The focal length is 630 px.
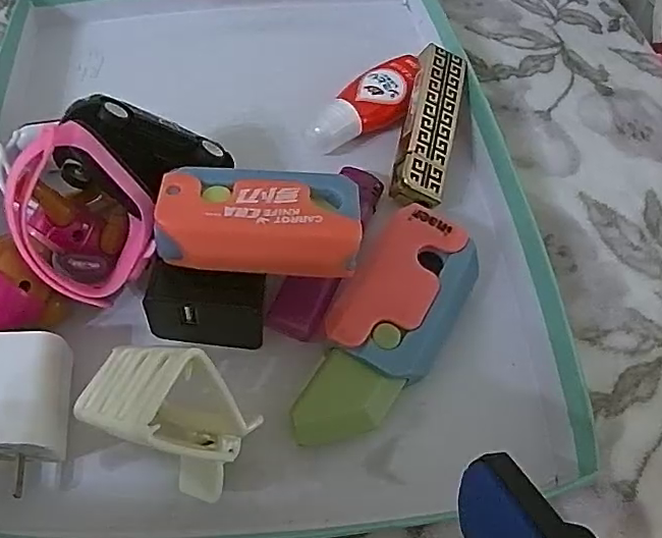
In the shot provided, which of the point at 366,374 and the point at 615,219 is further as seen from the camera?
the point at 615,219

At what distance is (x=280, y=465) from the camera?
216 millimetres

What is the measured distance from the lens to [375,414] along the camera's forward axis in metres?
0.219

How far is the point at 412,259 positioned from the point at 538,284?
0.176ft

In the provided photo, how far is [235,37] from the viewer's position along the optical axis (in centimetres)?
33.0

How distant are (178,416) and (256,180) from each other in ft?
0.279

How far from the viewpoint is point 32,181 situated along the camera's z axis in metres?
0.191

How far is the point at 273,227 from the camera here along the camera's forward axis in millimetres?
205

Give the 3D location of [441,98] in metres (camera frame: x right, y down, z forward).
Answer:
(0.053, -0.077, 0.279)

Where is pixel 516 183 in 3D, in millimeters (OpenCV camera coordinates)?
(80, -35, 259)

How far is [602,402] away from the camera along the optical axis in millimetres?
242

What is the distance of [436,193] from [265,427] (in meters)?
0.120

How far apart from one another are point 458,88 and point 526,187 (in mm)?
58

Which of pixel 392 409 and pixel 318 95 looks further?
pixel 318 95

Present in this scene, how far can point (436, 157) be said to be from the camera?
0.884 feet

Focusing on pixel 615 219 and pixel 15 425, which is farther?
pixel 615 219

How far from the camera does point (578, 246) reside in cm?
28.1
